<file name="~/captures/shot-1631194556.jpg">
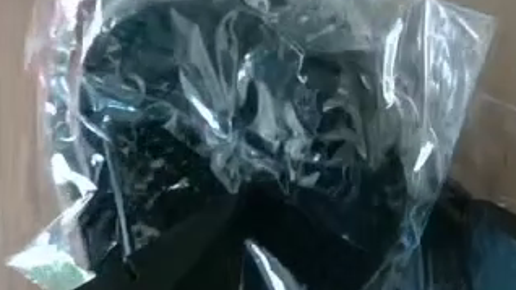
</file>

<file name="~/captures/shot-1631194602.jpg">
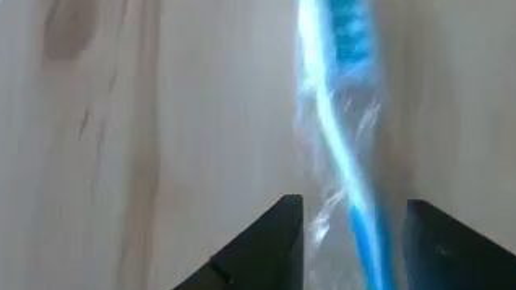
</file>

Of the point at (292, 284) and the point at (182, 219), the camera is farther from the point at (182, 219).
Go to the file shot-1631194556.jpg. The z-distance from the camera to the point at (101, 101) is 11.7 cm.
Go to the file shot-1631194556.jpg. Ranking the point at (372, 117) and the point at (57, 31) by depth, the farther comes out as the point at (57, 31).
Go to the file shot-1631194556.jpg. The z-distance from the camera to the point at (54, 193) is 15.1 cm.
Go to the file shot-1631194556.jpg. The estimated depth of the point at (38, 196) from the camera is 15.3 cm.
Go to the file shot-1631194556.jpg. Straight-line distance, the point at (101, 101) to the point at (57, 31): 3.0 cm.
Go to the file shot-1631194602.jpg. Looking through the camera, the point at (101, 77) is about 17.7 cm away.
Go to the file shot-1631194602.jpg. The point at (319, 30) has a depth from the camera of 16.6 cm.
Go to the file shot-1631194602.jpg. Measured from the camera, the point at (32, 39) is 18.1 cm away.
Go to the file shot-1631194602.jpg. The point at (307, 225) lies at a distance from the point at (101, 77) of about 8.3 cm.
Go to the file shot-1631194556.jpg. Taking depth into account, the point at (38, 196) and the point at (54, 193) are 0.6 cm apart.
